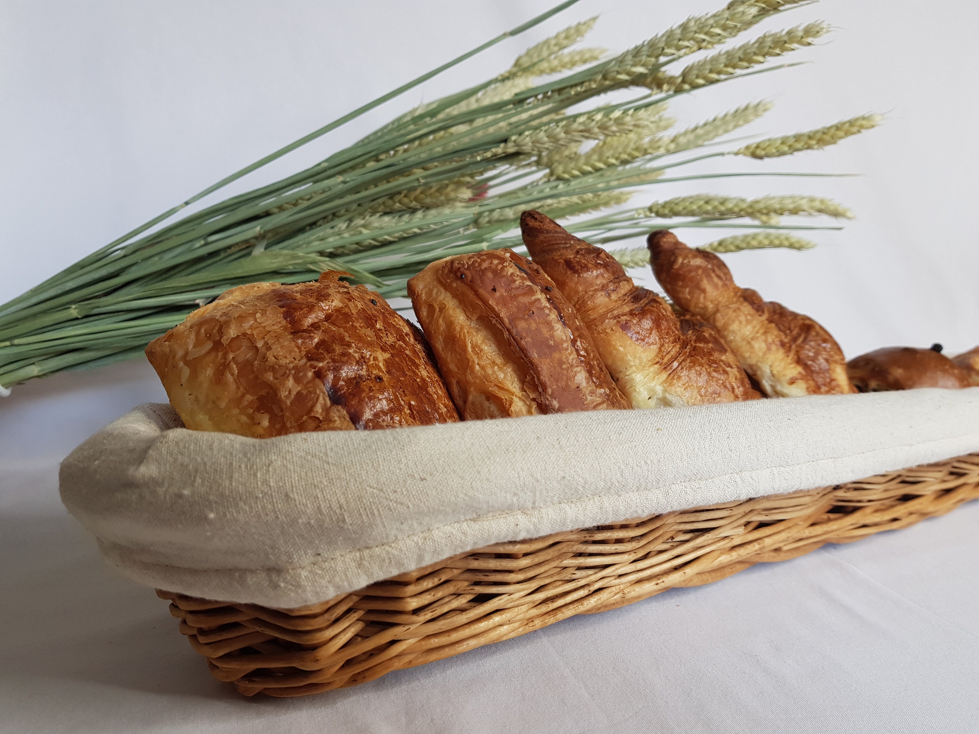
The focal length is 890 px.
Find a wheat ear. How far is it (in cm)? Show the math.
Location: (811, 138)
Edges: (736, 154), (883, 118)
Apparent span = sqrt((883 - 736)^2 + (154 - 118)^2) = 151 px
True span ≈ 7.5 cm
Distance from the camera = focal length * true span / apparent span = 890 * 7.5 / 151 = 44.2 cm
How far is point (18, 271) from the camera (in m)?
0.53
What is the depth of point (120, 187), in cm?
54.1
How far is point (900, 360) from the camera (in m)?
0.47
